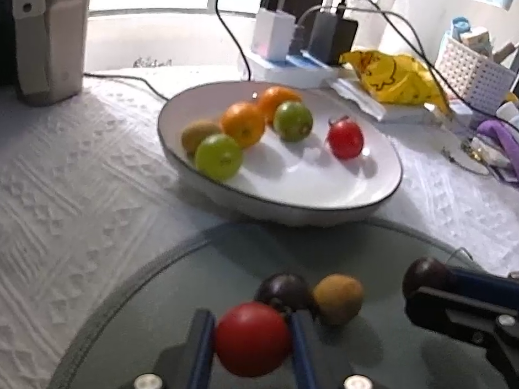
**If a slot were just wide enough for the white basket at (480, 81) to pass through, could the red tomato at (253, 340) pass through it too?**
Yes.

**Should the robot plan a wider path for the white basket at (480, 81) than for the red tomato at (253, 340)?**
Yes.

